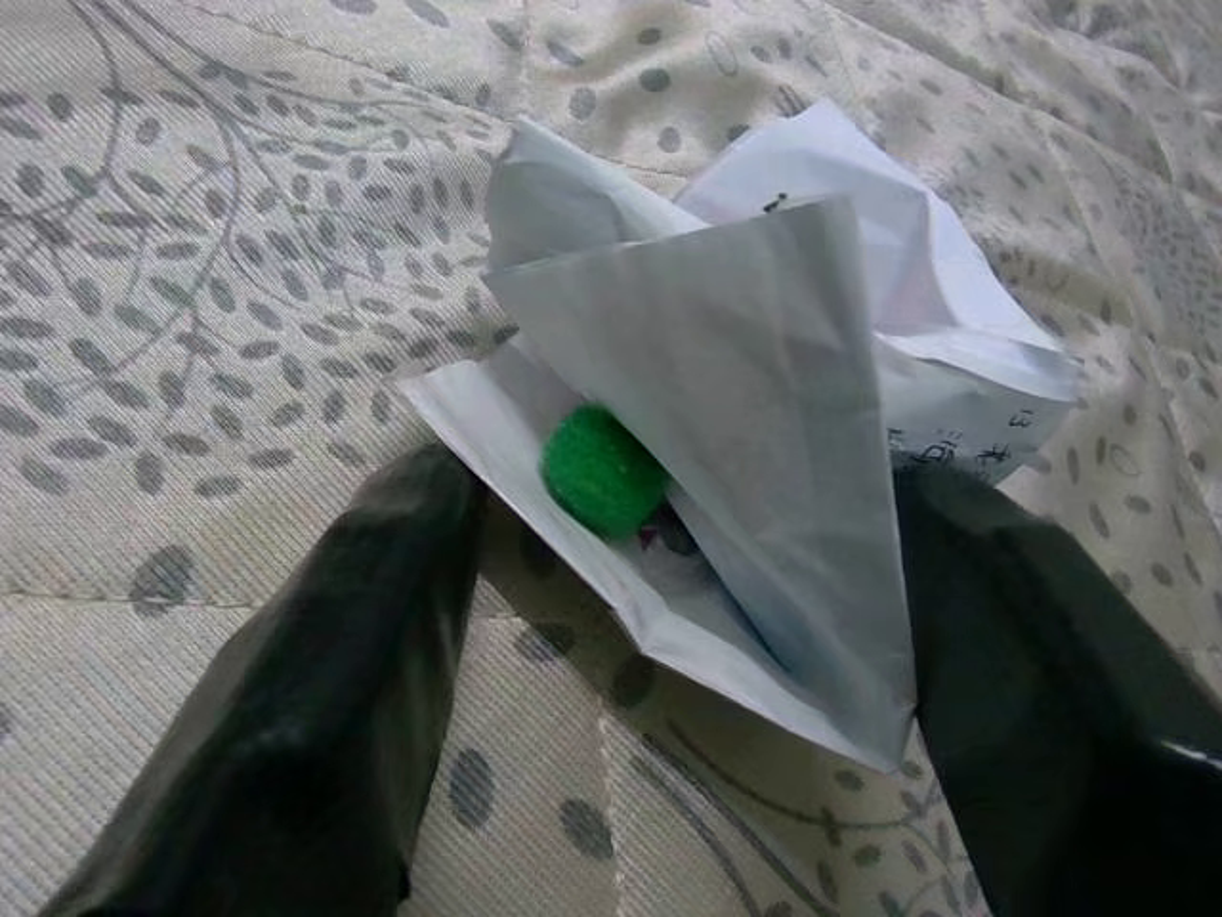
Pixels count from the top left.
Operator: please estimate depth for the small green fuzzy ball
In centimetres, please. No need to be exact. Answer in JSON.
Robot: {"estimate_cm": 10}
Operator: Depth to the crumpled white paper, please. In centimetres, please. No need to be exact. Answer in JSON.
Robot: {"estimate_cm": 8}
